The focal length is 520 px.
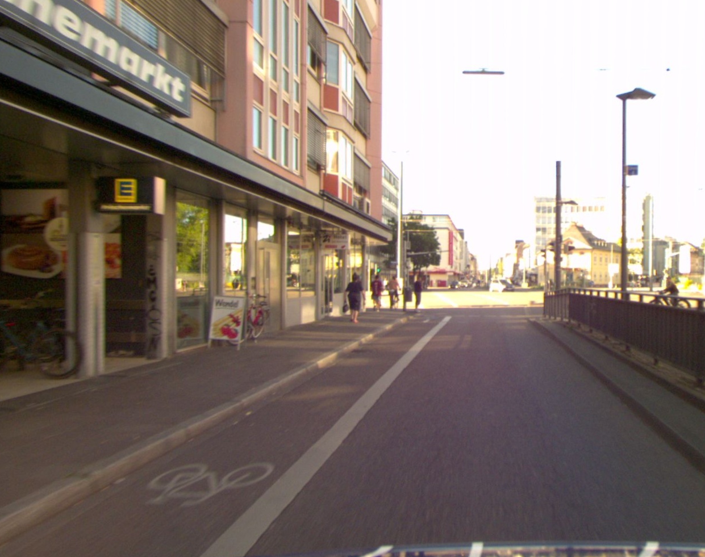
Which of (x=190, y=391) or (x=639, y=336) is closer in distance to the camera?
(x=639, y=336)

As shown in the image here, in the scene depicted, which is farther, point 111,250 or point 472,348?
point 472,348

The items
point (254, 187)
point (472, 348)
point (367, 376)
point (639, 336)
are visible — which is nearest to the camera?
point (639, 336)

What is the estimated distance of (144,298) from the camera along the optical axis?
978 cm

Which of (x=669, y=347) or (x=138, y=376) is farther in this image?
(x=138, y=376)

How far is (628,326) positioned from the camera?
23.8 feet

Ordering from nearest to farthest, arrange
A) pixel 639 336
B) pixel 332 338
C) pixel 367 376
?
pixel 639 336 → pixel 367 376 → pixel 332 338

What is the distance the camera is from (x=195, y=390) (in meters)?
8.14

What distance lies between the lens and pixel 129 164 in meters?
7.62

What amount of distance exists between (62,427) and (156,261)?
368 centimetres

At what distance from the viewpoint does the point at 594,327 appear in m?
9.70

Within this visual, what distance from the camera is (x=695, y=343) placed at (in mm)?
4682

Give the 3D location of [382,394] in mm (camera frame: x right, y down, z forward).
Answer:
(508, 1689, 7618)

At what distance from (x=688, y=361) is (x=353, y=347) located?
812 centimetres

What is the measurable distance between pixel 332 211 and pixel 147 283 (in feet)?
20.5

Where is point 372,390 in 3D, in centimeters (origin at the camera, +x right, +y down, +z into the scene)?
(38, 169, 789)

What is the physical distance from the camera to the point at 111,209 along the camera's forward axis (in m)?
8.02

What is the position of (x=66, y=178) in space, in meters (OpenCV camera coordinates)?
(-3.65, -1.34, 8.13)

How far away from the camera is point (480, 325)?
56.6 feet

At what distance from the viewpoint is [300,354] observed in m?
11.4

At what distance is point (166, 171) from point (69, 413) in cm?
336

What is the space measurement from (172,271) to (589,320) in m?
8.07

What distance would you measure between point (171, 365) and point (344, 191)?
10540 millimetres
